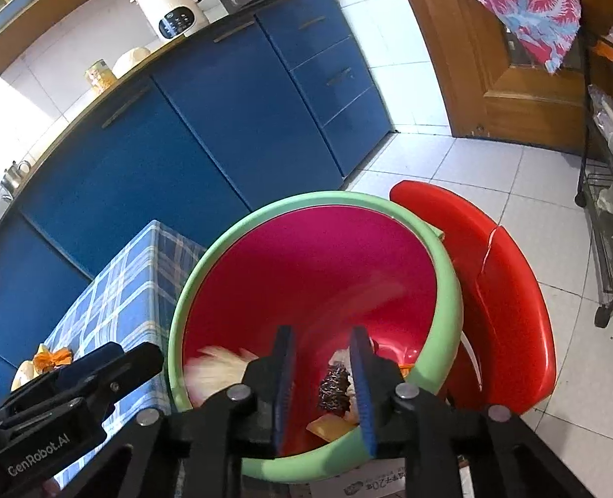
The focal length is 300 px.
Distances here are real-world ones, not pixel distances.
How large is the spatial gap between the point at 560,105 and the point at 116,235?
4.518 ft

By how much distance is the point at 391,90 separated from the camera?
3.695 ft

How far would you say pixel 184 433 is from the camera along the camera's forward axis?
0.065m

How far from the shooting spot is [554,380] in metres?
0.137

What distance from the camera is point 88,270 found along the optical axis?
0.633 m

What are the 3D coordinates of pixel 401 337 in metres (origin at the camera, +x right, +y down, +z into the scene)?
(0.129, 0.121, 0.386)

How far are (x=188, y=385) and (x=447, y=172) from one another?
1054 millimetres

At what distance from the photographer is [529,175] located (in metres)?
0.792

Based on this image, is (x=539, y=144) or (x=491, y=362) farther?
(x=539, y=144)

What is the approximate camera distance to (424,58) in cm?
90.7

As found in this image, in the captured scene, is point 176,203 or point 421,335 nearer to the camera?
point 421,335

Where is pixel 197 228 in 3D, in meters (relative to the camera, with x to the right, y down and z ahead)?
(-0.311, -0.059, 0.827)

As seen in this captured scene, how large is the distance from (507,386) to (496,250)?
4.59 inches

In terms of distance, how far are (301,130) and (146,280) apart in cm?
80.1

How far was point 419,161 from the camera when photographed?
1.100 m

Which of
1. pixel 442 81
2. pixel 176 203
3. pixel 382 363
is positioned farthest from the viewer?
pixel 442 81

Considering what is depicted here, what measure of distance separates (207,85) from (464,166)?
89.5cm

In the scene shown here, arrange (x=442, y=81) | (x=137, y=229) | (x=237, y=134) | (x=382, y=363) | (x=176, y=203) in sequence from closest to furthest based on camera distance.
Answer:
1. (x=382, y=363)
2. (x=137, y=229)
3. (x=176, y=203)
4. (x=237, y=134)
5. (x=442, y=81)

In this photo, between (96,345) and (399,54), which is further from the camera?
(399,54)

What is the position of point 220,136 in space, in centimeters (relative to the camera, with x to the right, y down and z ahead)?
(-24.6, -31.9, 79.5)

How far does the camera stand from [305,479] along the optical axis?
12.7cm

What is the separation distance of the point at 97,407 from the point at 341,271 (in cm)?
28.1

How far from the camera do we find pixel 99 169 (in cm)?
59.8
